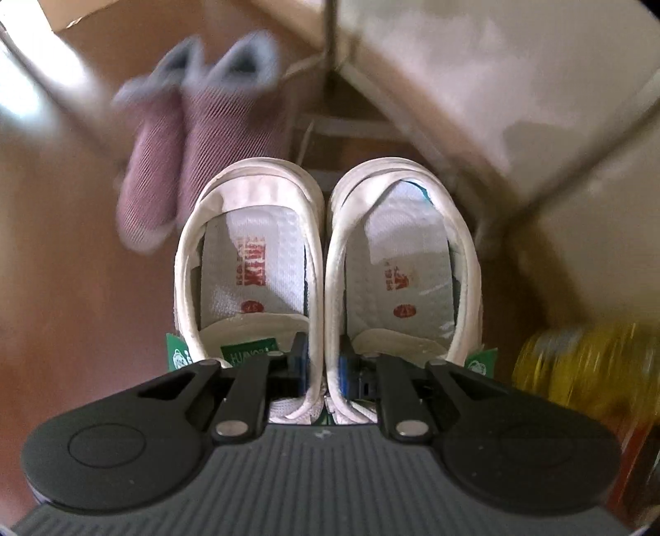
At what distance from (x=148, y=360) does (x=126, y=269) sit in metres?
0.13

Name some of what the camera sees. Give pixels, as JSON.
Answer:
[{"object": "purple knit shoes", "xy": [177, 156]}, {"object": "yellow bottle", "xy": [585, 366]}, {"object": "white sneakers", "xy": [315, 275]}]

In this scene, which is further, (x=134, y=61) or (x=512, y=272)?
(x=134, y=61)

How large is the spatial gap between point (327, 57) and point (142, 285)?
0.46 metres

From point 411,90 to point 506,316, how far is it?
1.166ft

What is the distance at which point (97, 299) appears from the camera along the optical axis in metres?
0.37

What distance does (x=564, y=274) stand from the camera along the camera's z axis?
1.177ft

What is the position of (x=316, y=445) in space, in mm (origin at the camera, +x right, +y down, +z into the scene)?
(-1, 34, 53)

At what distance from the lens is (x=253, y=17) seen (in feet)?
1.63

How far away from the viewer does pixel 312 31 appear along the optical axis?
48.0 cm

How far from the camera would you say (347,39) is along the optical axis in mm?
443

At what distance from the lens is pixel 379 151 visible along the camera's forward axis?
0.39 m

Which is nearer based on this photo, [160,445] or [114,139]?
[160,445]

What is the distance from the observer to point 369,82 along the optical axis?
415mm

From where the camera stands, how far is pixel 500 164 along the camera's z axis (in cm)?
35.8

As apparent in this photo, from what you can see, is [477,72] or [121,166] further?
[121,166]

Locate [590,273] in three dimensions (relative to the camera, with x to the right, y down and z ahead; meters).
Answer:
(0.364, 0.007, 0.307)

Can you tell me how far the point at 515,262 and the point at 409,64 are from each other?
343mm
